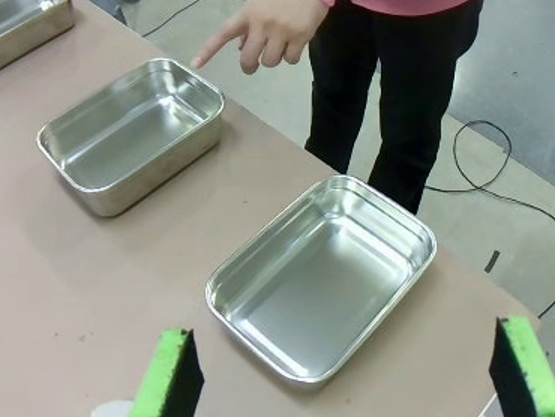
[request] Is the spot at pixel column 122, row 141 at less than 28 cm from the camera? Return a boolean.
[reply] false
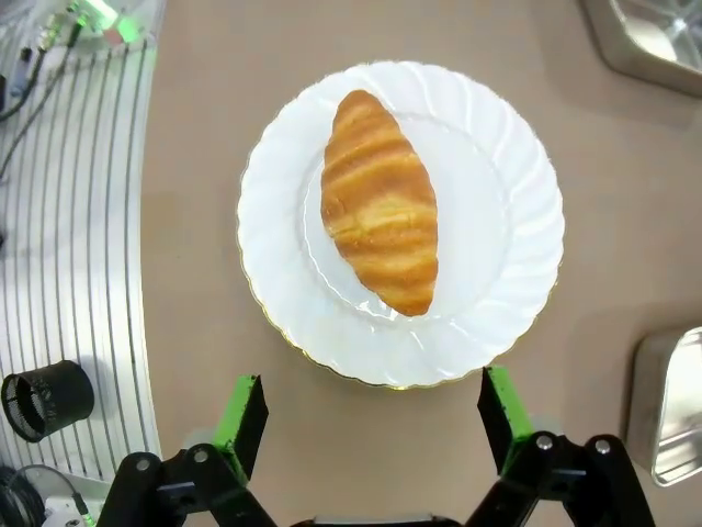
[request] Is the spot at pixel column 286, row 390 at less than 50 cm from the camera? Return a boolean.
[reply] true
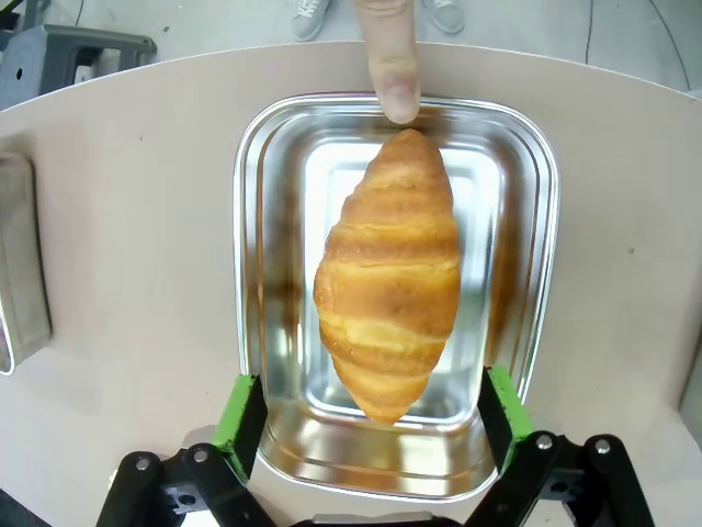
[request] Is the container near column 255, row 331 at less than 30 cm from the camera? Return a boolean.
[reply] true
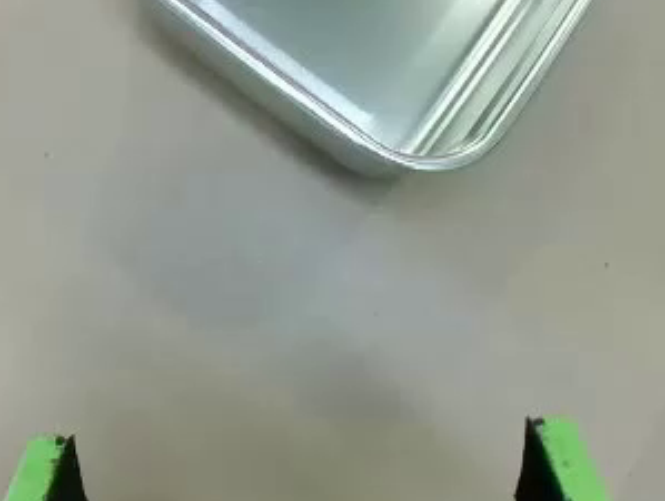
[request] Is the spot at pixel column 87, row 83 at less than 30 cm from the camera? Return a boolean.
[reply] true
